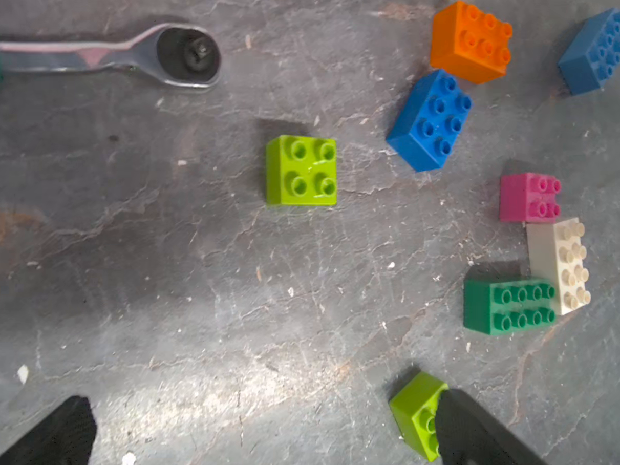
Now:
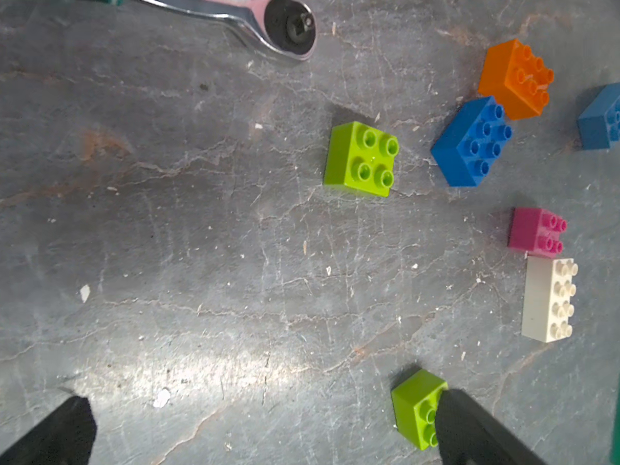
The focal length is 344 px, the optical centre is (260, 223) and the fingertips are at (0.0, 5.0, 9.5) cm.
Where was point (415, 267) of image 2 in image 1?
[392, 265]
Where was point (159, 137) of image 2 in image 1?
[73, 200]
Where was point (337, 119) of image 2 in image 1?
[269, 134]
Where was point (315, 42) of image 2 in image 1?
[225, 63]
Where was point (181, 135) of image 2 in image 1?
[97, 192]
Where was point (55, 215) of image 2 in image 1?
out of view
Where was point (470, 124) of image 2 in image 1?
[421, 104]
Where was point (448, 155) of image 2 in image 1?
[404, 142]
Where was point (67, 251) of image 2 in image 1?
out of view
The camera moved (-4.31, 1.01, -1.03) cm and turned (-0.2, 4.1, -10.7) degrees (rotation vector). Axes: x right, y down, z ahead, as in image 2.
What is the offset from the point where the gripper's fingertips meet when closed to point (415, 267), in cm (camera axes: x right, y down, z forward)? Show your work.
Same point in image 1: (392, 265)
Lens distortion: small
Without the rotation = (392, 265) rotated by (0.2, -4.1, 10.7) degrees = (355, 284)
Parallax in x = 355 − 415 = -60 px
Pixels from centre = 355 − 260 = 95 px
Depth = (focal length × move right − pixels from centre × move ahead) ÷ parallax = (344 × (-4.31) − 95 × (-1.03)) ÷ (-60) = (-1482.64 − (-97.85)) ÷ (-60) = -1384.79 ÷ (-60) = 23.1 cm
Right of the camera ≈ 10.4 cm
Down from the camera ≈ 2.7 cm
From the fingertips = (right, down, depth) − fingertips = (10.4, 2.7, 23.1) − (0.0, 5.0, 9.5) = (10.4, -2.3, 13.6) cm
Between the fingers? no
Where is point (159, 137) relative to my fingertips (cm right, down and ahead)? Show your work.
Same point in image 1: (73, 200)
Lens distortion: small
Without the rotation = (73, 200) rotated by (0.2, -4.1, 10.7) degrees = (48, 160)
Parallax in x = 48 − 159 = -111 px
Pixels from centre = 48 − 260 = -212 px
Depth = (focal length × move right − pixels from centre × move ahead) ÷ parallax = (344 × (-4.31) − (-212) × (-1.03)) ÷ (-111) = (-1482.64 − 218.36) ÷ (-111) = -1701 ÷ (-111) = 15.3 cm
Right of the camera ≈ -4.5 cm
Down from the camera ≈ -3.6 cm
From the fingertips = (right, down, depth) − fingertips = (-4.5, -3.6, 15.3) − (0.0, 5.0, 9.5) = (-4.5, -8.6, 5.8) cm
Between the fingers? no
